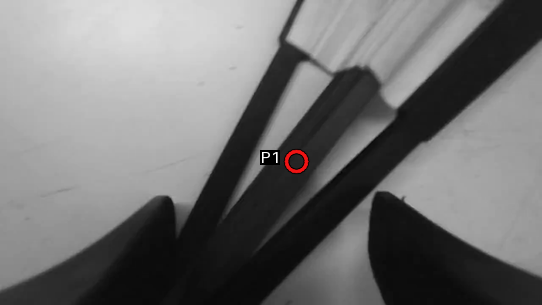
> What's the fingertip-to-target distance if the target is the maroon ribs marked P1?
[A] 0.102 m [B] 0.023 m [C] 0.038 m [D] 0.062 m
[B] 0.023 m
